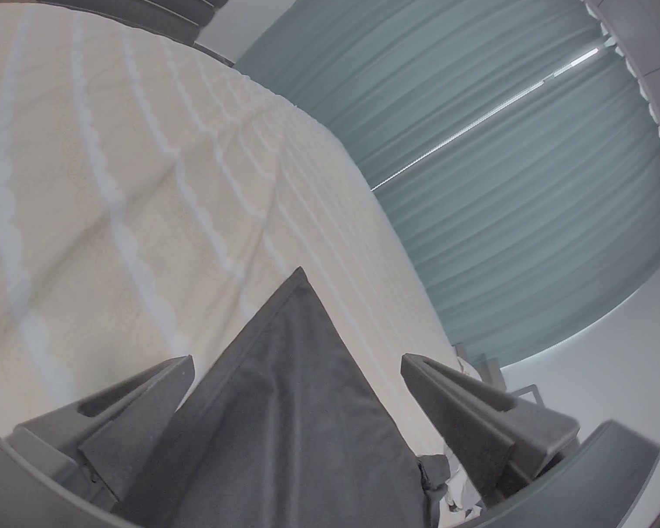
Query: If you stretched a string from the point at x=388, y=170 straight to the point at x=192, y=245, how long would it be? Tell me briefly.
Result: Somewhere around 153.6 cm.
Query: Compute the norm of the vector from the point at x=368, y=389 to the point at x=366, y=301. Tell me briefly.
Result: roughly 16.6 cm
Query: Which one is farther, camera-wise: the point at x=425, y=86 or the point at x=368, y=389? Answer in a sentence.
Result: The point at x=425, y=86 is the more distant one.
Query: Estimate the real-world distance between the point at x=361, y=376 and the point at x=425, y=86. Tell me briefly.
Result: roughly 174.7 cm
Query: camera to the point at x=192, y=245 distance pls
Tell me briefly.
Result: Maybe 16.3 cm.
